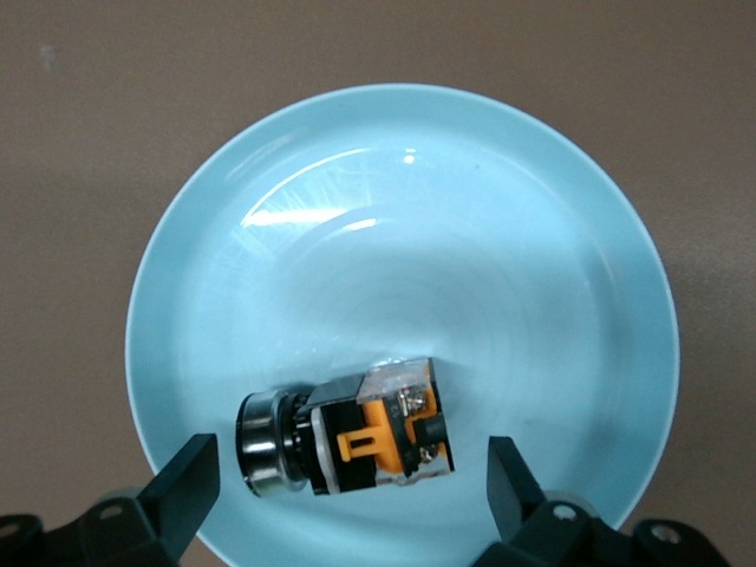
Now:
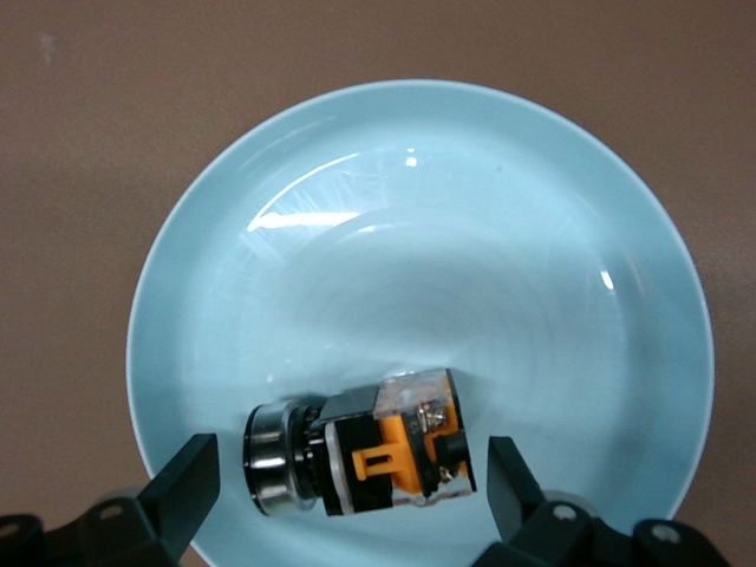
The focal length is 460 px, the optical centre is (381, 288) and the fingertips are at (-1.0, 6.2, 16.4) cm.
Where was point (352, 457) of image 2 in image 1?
[337, 440]
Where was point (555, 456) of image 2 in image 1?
[534, 439]
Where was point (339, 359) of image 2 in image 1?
[328, 350]
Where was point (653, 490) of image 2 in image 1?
[625, 470]
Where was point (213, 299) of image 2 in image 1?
[207, 294]
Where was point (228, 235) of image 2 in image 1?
[220, 233]
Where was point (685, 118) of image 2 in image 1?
[654, 117]
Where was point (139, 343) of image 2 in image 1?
[138, 337]
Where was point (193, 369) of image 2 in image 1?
[189, 361]
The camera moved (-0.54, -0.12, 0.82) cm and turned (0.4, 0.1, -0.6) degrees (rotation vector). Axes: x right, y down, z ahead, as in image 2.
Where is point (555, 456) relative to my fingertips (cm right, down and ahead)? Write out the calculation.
Same point in image 1: (534, 439)
Lens distortion: small
With the camera's turn undone = (534, 439) rotated by (-0.4, -0.1, 0.6) degrees = (532, 444)
Disparity in x = 532 - 555 = -23 px
Pixels from centre = 532 - 381 = 151 px
Depth = (focal length × move right - pixels from centre × move ahead) / disparity = (460 × (-0.54) - 151 × 0.82) / (-23) = (-248.4 - 123.82) / (-23) = -372.22 / (-23) = 16.2 cm
Right of the camera = (x - centre x) × depth / focal length = (555 - 381) × 16.2 / 460 = 6.1 cm
Down from the camera = (y - centre y) × depth / focal length = (456 - 288) × 16.2 / 460 = 5.9 cm
From the fingertips = (right, down, depth) - fingertips = (6.1, 5.9, 16.2) - (-1.0, 6.2, 16.4) = (7.1, -0.3, -0.2) cm
Is that point where the fingertips would close? no
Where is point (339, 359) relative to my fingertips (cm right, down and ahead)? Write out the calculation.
Same point in image 1: (328, 350)
Lens distortion: small
With the camera's turn undone = (328, 350) rotated by (-0.4, -0.1, 0.6) degrees = (326, 353)
Disparity in x = 326 - 339 = -13 px
Pixels from centre = 326 - 381 = -55 px
Depth = (focal length × move right - pixels from centre × move ahead) / disparity = (460 × (-0.54) - (-55) × 0.82) / (-13) = (-248.4 - (-45.1)) / (-13) = -203.3 / (-13) = 15.6 cm
Right of the camera = (x - centre x) × depth / focal length = (339 - 381) × 15.6 / 460 = -1.4 cm
Down from the camera = (y - centre y) × depth / focal length = (359 - 288) × 15.6 / 460 = 2.4 cm
From the fingertips = (right, down, depth) - fingertips = (-1.4, 2.4, 15.6) - (-1.0, 6.2, 16.4) = (-0.4, -3.8, -0.8) cm
Is that point where the fingertips would close? no
